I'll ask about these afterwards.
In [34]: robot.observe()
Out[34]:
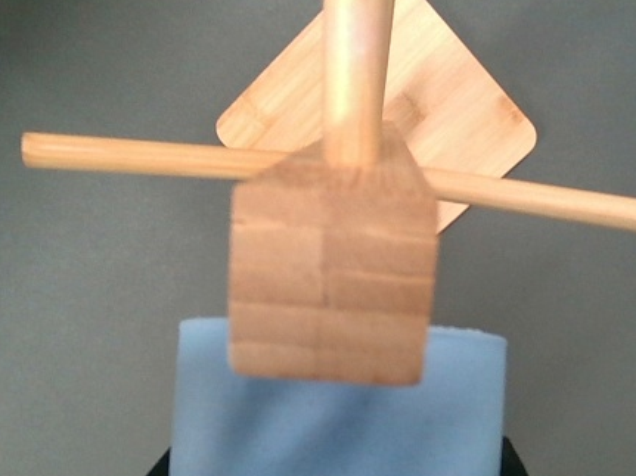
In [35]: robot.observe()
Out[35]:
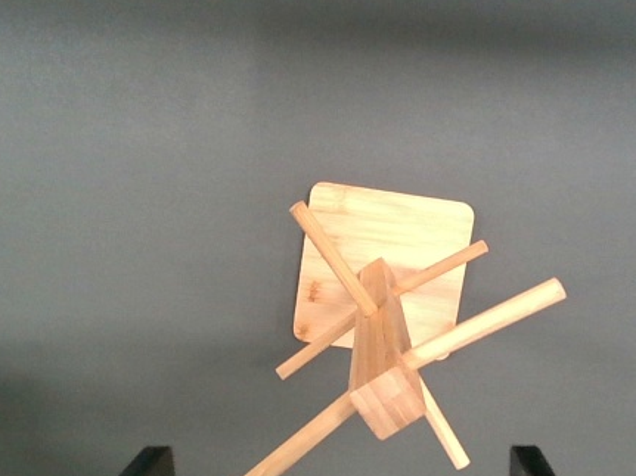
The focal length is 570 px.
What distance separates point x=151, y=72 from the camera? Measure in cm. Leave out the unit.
58.4
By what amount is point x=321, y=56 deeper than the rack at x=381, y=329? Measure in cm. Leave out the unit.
26.8
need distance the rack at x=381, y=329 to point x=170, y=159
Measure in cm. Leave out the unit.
36.2
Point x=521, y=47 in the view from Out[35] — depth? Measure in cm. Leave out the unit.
55.4
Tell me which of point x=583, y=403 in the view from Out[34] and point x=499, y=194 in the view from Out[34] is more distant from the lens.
point x=583, y=403 in the view from Out[34]
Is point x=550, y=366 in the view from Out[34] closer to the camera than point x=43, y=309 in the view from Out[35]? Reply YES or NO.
YES
